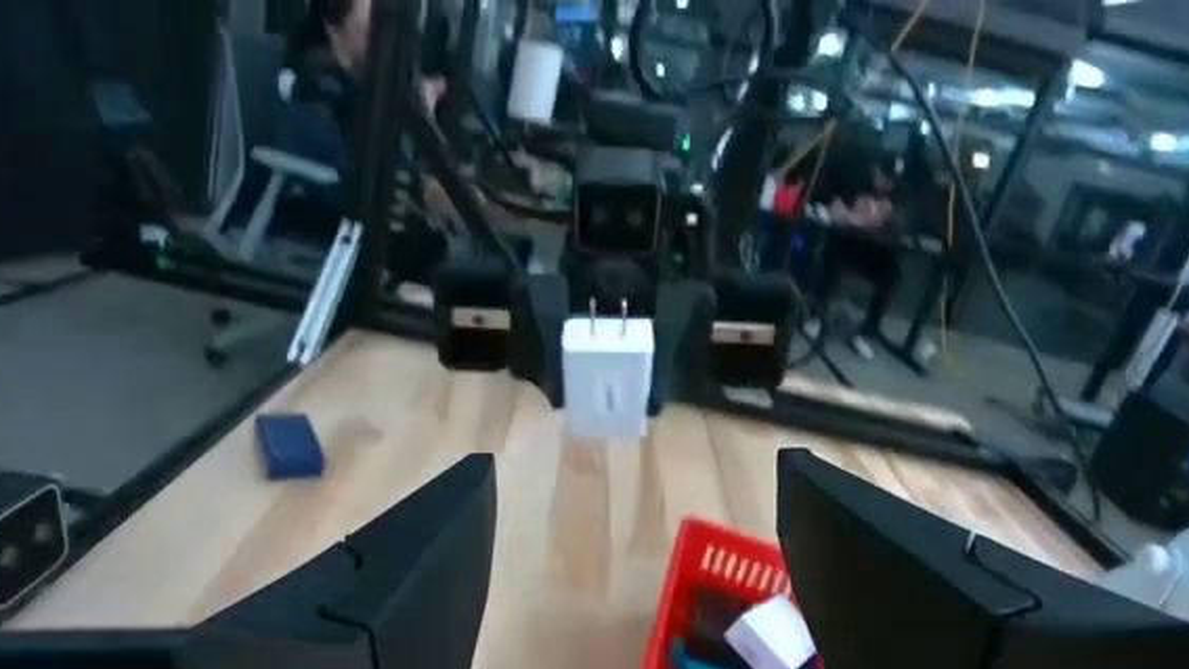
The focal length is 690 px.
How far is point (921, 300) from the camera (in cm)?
429.1
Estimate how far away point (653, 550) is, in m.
0.46
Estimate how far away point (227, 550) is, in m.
0.37
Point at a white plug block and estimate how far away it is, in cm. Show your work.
Position in the image: (604, 342)
Edge pixels: (608, 319), (608, 437)
Size in pixels = 437 − 319 = 118 px
True size ≈ 5.1 cm
Depth = focal length × true size ÷ size in pixels = 690 × 5.1 ÷ 118 = 29.8 cm
